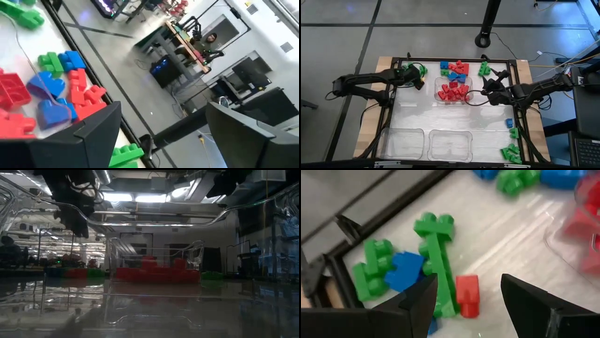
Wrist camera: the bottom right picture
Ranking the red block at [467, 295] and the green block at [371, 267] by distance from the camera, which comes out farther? That would be the green block.
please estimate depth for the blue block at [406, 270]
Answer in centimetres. Maybe 23.1 cm.
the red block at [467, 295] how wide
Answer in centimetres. About 3.1 cm, judging by the image.
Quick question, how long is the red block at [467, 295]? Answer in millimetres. 57 mm.
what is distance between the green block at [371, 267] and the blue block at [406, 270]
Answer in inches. It's about 2.4 in.
